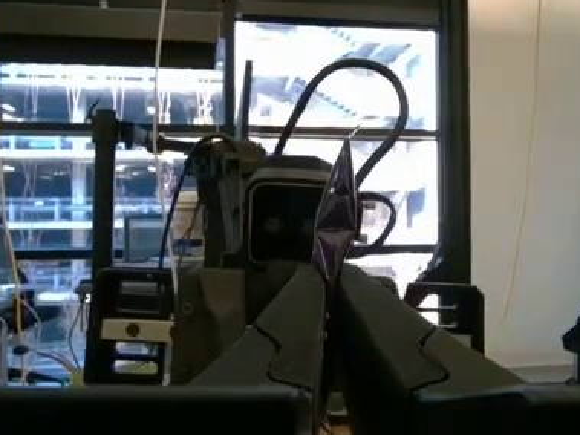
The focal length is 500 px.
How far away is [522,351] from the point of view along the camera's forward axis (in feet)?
10.074

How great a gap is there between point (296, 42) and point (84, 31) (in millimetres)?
1408

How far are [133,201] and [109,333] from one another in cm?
309.8

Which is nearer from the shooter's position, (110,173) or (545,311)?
(110,173)

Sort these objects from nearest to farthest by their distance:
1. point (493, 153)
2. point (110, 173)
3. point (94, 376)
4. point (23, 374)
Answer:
1. point (94, 376)
2. point (110, 173)
3. point (23, 374)
4. point (493, 153)

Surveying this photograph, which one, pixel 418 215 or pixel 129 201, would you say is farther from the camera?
pixel 418 215

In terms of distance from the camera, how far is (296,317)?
0.077 meters

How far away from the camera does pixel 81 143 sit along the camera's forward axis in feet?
10.796

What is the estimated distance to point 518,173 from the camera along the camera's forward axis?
308.4 centimetres

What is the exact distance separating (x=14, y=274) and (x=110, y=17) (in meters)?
1.726

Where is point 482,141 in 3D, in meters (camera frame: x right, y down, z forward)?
(1.190, -0.469, 3.053)

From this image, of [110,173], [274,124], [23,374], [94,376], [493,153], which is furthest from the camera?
[274,124]

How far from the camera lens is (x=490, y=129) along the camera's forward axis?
3.058m

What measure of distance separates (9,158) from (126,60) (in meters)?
1.001

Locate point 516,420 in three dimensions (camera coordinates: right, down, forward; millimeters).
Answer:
(18, 16, 39)

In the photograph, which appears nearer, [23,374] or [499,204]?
[23,374]

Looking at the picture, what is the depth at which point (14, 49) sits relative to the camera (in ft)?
10.417

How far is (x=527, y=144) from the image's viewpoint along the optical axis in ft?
10.126

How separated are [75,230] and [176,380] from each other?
3.334 meters

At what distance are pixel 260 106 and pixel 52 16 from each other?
4.812 feet

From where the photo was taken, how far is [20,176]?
3232 millimetres

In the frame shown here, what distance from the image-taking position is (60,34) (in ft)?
10.315

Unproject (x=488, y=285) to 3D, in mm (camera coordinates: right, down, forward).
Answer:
(1219, 416, 3059)
